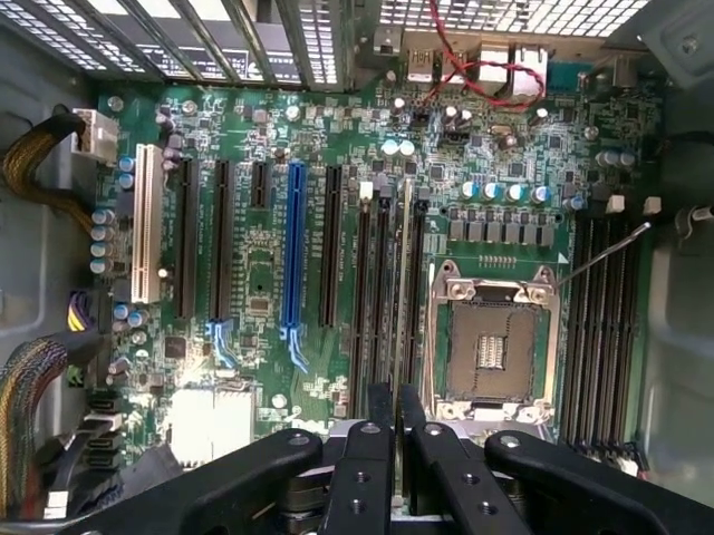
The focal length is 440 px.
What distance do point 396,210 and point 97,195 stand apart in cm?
16.8

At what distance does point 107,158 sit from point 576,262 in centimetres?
26.6

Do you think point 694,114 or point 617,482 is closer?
point 617,482

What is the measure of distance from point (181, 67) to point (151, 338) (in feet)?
0.486

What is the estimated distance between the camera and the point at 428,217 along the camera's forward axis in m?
0.249

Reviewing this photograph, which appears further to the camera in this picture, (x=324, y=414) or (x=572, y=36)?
(x=324, y=414)

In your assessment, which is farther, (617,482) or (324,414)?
(324,414)

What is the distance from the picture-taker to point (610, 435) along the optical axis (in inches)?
10.09

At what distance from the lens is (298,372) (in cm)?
25.2

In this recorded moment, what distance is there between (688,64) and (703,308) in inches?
4.60

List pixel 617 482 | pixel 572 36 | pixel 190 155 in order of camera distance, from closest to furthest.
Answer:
pixel 617 482 → pixel 572 36 → pixel 190 155

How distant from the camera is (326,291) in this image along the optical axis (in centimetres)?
24.6

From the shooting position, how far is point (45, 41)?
7.81 inches

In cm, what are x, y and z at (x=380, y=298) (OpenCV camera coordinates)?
(1.4, 1.4, 24.9)

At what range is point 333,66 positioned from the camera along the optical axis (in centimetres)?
21.2

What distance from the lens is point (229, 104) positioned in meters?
0.245

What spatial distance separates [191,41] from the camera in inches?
7.94

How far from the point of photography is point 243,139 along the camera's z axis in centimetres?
24.6

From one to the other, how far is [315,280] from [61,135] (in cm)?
13.6

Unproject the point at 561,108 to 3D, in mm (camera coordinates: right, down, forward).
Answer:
(117, -94, 248)

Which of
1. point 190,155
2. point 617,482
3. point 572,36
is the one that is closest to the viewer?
point 617,482

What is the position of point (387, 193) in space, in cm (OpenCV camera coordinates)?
(1.6, -4.1, 22.9)

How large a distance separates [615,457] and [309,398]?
0.581ft
